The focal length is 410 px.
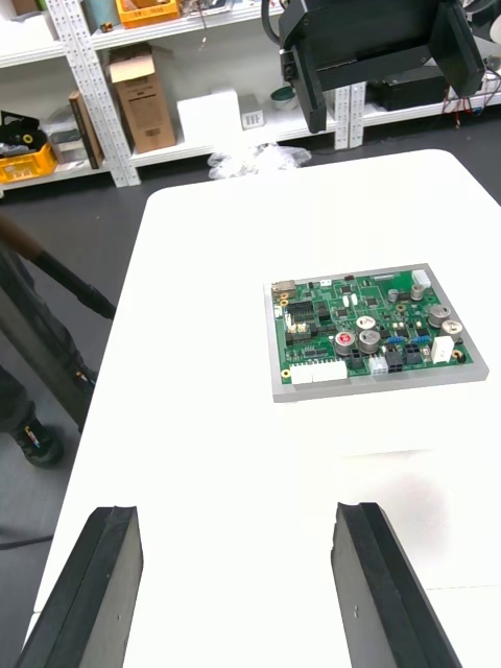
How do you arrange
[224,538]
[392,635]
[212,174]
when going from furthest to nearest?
1. [212,174]
2. [224,538]
3. [392,635]

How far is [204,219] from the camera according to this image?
89.8cm

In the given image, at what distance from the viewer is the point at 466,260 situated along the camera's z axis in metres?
0.668

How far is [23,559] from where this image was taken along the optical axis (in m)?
1.124

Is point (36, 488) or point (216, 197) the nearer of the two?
point (216, 197)

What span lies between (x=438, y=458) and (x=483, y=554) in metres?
0.100

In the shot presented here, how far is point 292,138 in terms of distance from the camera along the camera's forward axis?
2438mm

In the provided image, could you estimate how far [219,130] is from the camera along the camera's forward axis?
235.7 centimetres

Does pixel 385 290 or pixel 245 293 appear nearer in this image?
pixel 385 290

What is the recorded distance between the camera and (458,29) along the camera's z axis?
0.875 feet

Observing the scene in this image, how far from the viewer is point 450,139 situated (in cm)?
232.3

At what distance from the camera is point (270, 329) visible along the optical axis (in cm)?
44.3

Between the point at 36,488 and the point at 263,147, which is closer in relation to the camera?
the point at 36,488

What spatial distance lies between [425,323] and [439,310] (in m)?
0.019

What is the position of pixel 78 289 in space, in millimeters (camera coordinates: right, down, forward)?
(-408, -104, 991)

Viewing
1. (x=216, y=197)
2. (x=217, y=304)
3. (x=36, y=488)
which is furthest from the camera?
(x=36, y=488)

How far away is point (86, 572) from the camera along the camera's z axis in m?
0.081

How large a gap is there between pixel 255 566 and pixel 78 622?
15.52 inches

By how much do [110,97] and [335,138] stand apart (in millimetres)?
1287

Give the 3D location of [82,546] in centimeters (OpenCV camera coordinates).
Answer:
(-3.6, 4.7, 8.8)

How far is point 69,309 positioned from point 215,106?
4.583 feet

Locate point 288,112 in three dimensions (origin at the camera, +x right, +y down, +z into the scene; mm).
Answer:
(264, -1401, 2583)

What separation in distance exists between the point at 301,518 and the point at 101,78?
2.410m
